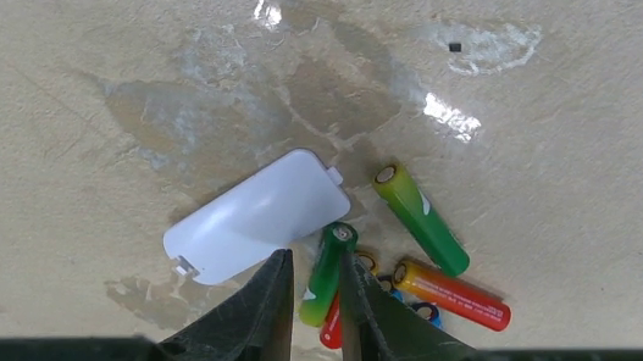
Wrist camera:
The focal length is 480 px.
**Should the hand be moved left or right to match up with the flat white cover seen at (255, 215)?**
left

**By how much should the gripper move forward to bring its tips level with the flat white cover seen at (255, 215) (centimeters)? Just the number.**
1.1

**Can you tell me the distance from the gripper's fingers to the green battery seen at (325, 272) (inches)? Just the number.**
0.4

